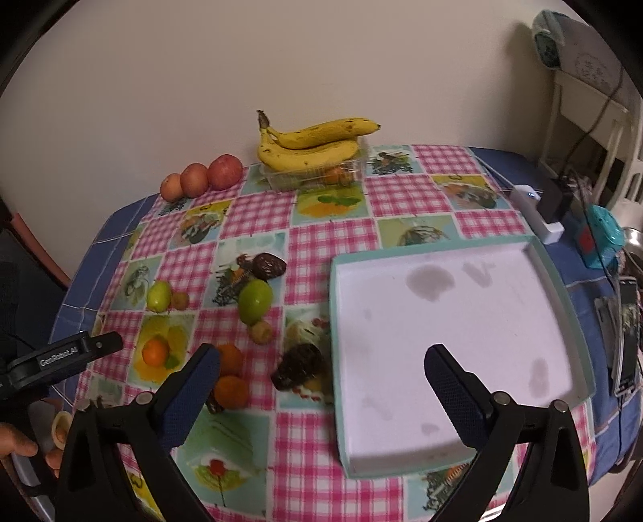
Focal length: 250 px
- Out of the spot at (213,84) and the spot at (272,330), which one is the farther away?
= spot at (213,84)
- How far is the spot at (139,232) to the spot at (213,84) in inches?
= 14.5
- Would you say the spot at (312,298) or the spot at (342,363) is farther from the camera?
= spot at (312,298)
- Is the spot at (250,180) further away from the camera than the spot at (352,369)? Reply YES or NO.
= YES
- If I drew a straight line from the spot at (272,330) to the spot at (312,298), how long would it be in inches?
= 2.4
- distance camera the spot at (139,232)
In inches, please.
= 17.8
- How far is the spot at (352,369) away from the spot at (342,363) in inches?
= 0.4
